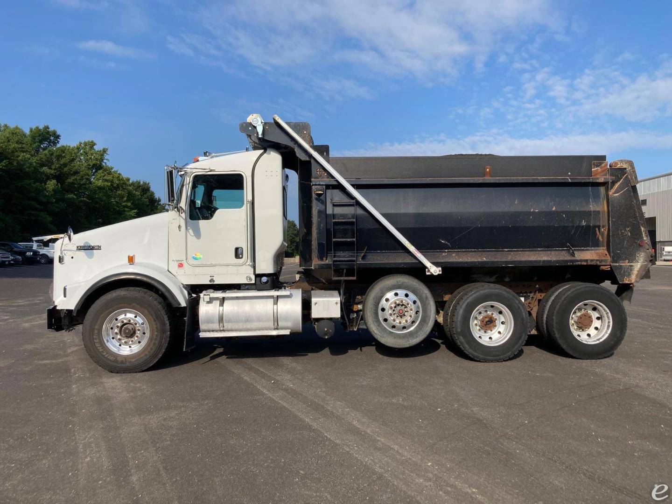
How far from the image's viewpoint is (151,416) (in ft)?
13.4

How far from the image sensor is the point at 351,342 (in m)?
7.05

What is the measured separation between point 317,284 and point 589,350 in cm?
405

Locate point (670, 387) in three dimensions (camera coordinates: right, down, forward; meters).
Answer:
(3.89, 1.58, 4.75)

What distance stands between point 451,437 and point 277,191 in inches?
157

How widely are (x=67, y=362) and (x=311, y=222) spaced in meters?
4.17

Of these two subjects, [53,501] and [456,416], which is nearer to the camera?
[53,501]

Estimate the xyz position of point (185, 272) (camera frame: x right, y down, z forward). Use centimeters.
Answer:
(-220, 30, 596)

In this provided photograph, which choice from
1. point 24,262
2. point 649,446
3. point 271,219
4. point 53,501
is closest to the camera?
point 53,501

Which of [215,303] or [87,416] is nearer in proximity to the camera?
[87,416]

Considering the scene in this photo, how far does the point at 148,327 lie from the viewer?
550 centimetres

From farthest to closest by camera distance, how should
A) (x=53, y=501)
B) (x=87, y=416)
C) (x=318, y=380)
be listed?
(x=318, y=380) → (x=87, y=416) → (x=53, y=501)

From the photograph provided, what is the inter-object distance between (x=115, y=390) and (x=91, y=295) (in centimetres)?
154

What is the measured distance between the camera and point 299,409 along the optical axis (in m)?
4.18

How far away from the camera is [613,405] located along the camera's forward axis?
13.9 ft

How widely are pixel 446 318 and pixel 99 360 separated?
4807mm

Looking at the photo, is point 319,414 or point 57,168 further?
point 57,168

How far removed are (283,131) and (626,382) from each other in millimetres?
5510

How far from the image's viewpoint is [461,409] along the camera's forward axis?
414cm

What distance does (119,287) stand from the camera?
5.74m

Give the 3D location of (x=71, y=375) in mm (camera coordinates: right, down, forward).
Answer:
(-3510, 1642, 5418)

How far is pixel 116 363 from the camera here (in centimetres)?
544

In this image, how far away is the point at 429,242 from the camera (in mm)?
5879
